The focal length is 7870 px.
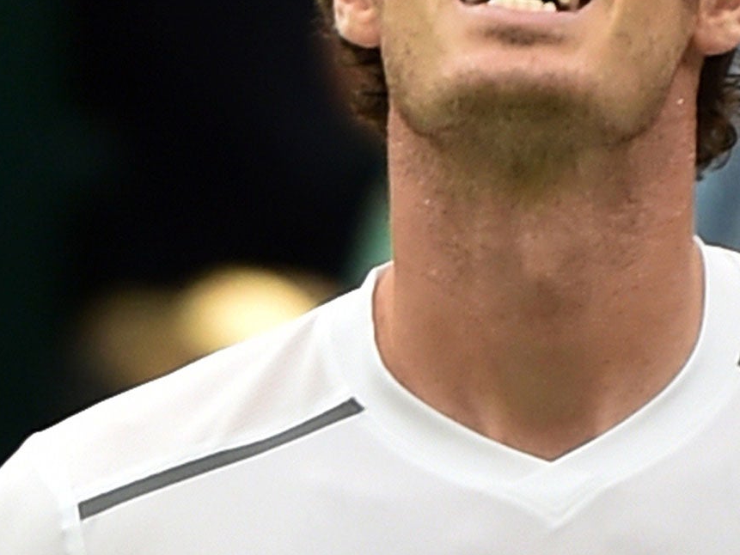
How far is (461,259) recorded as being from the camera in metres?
6.78

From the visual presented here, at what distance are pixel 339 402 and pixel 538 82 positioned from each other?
0.39m

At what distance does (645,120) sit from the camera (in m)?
6.71

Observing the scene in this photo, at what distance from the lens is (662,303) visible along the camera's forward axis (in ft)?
22.5

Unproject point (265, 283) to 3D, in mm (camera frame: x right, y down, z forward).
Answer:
(-192, 12, 14442)

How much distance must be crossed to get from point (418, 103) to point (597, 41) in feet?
0.53

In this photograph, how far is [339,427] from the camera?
672 cm

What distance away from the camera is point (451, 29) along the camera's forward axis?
21.7 feet

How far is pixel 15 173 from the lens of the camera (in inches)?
577

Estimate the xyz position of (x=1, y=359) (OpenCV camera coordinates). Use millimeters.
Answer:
(-682, 152, 14567)

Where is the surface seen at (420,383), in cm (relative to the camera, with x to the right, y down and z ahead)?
(4, 9, 678)

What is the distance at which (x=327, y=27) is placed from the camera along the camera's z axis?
25.9ft

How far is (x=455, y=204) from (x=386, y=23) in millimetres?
174

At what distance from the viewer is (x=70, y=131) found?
14684 mm

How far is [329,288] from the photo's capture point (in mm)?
14698

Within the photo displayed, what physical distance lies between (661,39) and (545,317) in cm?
26
